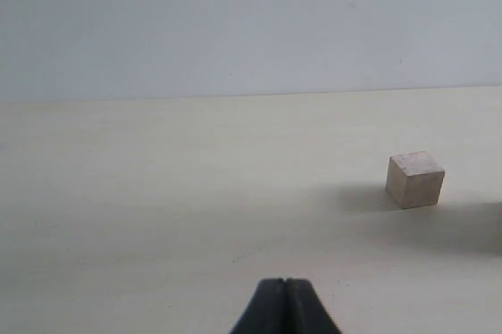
Determine whether the tiny pale wood cube seen at (415,176) is narrower than 100 millimeters.
Yes.
How far does the tiny pale wood cube seen at (415,176) lie from the point of view of this shot? Reply in plain English.
Maybe 416 millimeters.
